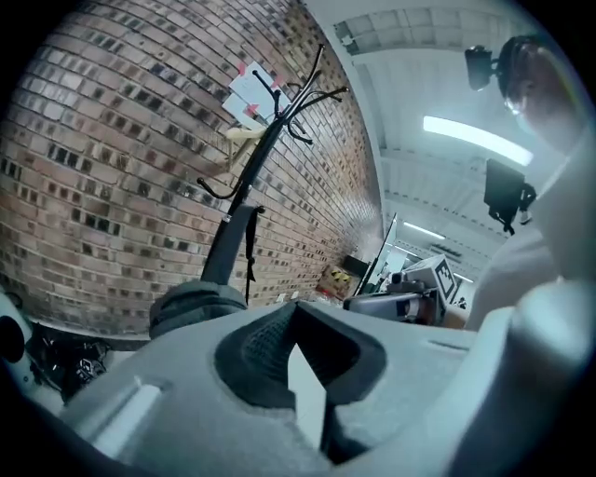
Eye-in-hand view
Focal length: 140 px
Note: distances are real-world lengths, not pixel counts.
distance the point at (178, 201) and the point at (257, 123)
Going straight from the point at (178, 201) to the point at (257, 123) covers 17.1 in.
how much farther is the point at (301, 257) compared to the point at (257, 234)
Seen from the camera, the point at (301, 257) lies further off than the point at (257, 234) by about 17.7 in.
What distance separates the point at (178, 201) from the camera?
The range from the camera to the point at (178, 201) is 18.1 in.
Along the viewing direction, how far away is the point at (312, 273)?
Measured from the camera, the point at (312, 273) is 61.5 in away.
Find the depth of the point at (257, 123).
Relative to the camera, the point at (257, 123) sits at a depth of 12.4 in.
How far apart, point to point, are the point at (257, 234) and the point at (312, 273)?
A string stretched from the point at (257, 234) to the point at (312, 273) would measure 37.4 in.
